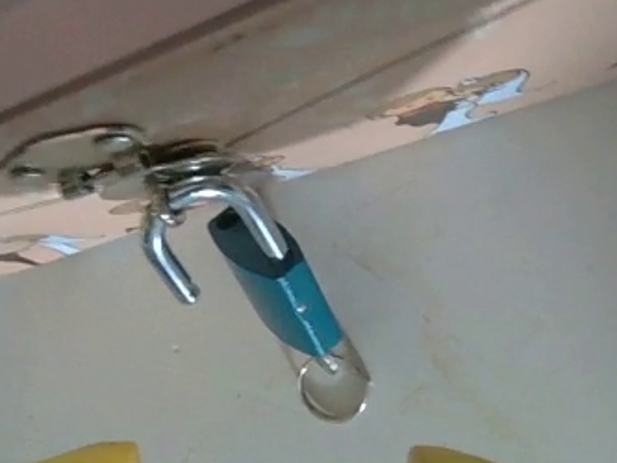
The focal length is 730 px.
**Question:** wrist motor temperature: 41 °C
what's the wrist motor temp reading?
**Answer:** The wrist motor is reading 41 °C.

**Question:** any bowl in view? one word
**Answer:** No

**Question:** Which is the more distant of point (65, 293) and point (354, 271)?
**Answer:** point (65, 293)

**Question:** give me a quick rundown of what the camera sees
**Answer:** A teal and black fob-like item with a metal ring at one end is hanging on a shiny metal hook. The hook is fixed to a pinkish-brown strip with some peeling or shiny patches, against a plain pale grey surface. Two yellow gripper tips show at the bottom edge.

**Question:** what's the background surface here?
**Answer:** plain pale grey surface

